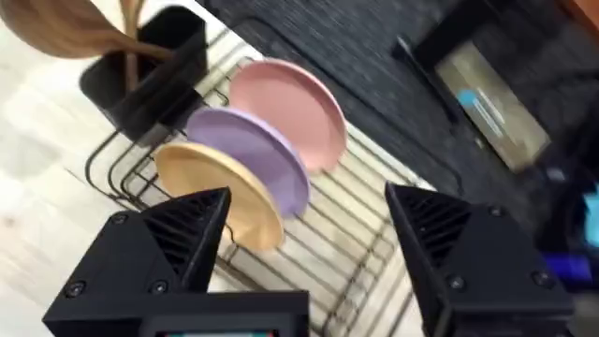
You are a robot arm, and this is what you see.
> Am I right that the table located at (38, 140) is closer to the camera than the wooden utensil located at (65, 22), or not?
nope
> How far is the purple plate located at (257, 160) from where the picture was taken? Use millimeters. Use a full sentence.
The purple plate located at (257, 160) sits 405 mm from the camera.
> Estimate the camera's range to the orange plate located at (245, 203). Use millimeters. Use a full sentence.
The distance between the camera and the orange plate located at (245, 203) comes out to 401 mm.
